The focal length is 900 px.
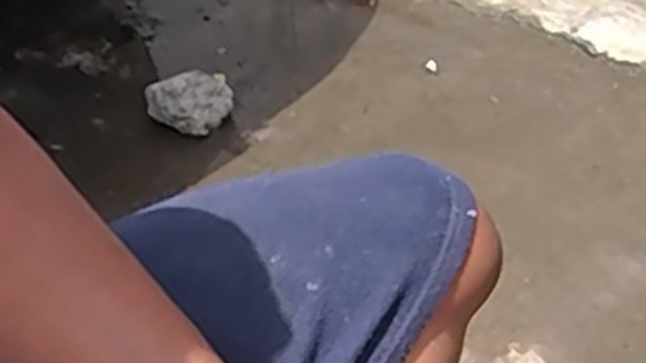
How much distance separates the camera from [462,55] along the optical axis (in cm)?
152.3

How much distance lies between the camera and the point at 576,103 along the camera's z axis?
1.372 m

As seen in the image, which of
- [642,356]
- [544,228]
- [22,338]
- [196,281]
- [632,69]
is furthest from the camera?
[632,69]

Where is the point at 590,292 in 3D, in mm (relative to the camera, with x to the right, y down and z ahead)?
(304, 127, 1014)

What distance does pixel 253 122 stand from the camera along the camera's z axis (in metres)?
1.372

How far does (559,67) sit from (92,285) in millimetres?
1200

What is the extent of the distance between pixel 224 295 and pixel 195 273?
1.9 cm

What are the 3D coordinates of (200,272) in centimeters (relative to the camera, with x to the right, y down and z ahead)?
(-6.2, 4.6, 46.4)

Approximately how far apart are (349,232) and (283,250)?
37 mm

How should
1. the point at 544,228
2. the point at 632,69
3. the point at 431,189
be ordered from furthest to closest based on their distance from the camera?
the point at 632,69 → the point at 544,228 → the point at 431,189

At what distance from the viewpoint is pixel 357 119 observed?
1.355m

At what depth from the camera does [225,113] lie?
4.393 feet

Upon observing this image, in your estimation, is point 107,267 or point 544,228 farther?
point 544,228

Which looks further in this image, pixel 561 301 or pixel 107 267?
pixel 561 301

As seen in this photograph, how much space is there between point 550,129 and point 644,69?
222 mm

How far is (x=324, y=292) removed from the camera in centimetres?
46.7

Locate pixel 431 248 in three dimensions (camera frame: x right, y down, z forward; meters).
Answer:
(0.059, 0.036, 0.492)

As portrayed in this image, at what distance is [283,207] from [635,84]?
3.446ft

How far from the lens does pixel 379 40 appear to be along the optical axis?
155.4 cm

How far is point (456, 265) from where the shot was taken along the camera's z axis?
0.499 meters

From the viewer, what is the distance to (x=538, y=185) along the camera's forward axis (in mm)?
1211

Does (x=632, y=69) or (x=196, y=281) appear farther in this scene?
(x=632, y=69)
